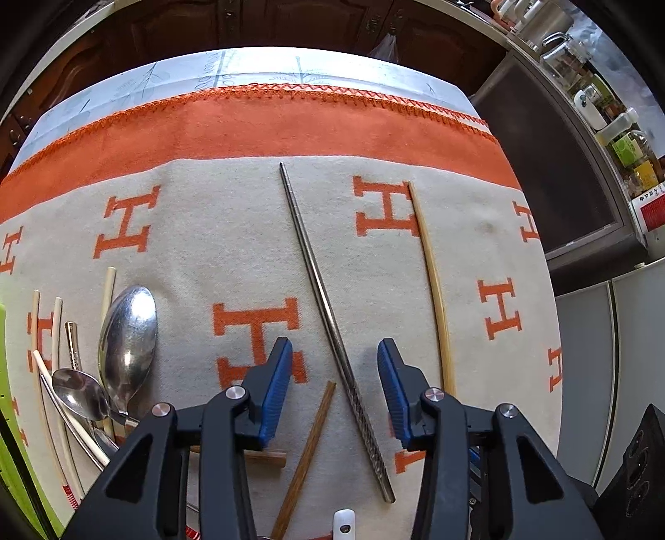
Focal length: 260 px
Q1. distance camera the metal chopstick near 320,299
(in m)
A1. Roughly 0.137 meters

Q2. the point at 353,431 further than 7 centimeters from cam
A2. Yes

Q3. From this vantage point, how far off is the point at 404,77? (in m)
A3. Roughly 0.231 meters

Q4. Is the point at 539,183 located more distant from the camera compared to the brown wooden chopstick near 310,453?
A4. Yes

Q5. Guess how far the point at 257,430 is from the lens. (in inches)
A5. Roughly 2.6 inches

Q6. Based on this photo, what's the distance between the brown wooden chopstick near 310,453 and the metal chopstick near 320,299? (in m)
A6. Roughly 0.085 meters

